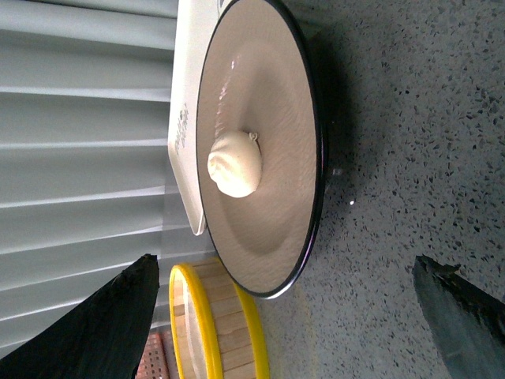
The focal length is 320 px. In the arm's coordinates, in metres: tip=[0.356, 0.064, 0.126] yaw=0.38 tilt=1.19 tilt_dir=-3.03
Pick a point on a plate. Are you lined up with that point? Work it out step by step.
Plate: pixel (268, 95)
Going straight down, the gripper lands at: (471, 225)
Gap right in the picture ≈ -0.152 m
Gap up in the picture ≈ 0.056 m
Picture right, in the arm's axes = (cos(yaw), sin(yaw)) = (cos(0.38), sin(0.38)) = (0.929, 0.371)
Picture up, in the arm's axes = (-sin(yaw), cos(yaw)) = (-0.371, 0.929)
Move = gap right · picture right + gap up · picture up = -0.152 · (0.929, 0.371) + 0.056 · (-0.371, 0.929) = (-0.162, -0.004) m
Goal = tip + move = (0.356, 0.064) + (-0.162, -0.004) = (0.194, 0.060) m
Length of the move = √((-0.162)² + (-0.004)²) = 0.162 m
Lined up (within 0.02 m)? 0.162 ≥ 0.02, so no
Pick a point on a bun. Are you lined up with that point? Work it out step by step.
Bun: pixel (234, 165)
Going straight down, the gripper lands at: (471, 225)
Gap right in the picture ≈ -0.154 m
Gap up in the picture ≈ 0.001 m
Picture right, in the arm's axes = (cos(yaw), sin(yaw)) = (cos(0.38), sin(0.38)) = (0.929, 0.371)
Picture up, in the arm's axes = (-sin(yaw), cos(yaw)) = (-0.371, 0.929)
Move = gap right · picture right + gap up · picture up = -0.154 · (0.929, 0.371) + 0.001 · (-0.371, 0.929) = (-0.143, -0.056) m
Goal = tip + move = (0.356, 0.064) + (-0.143, -0.056) = (0.213, 0.008) m
Length of the move = √((-0.143)² + (-0.056)²) = 0.154 m
Lined up (within 0.02 m)? 0.154 ≥ 0.02, so no
